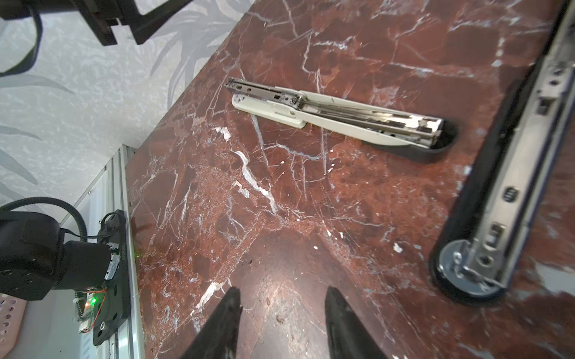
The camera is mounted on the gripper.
I'm wondering how far the spot at pixel (57, 252) is from the spot at pixel (514, 152). (in centimetres) Digits only. Answer: 46.0
Who's farther from the camera here, the spot at pixel (249, 160) or the spot at pixel (219, 101)? Answer: spot at pixel (219, 101)
Estimate depth: the spot at pixel (514, 152). (in centimetres) Digits only. Answer: 11.6
So how far away from us is the spot at pixel (260, 51) in this picture, in centimetres? Digits only. Answer: 34.9
How far does the spot at pixel (290, 330) lie from the point of view of this shot, in centimetres? Digits only. Answer: 17.1
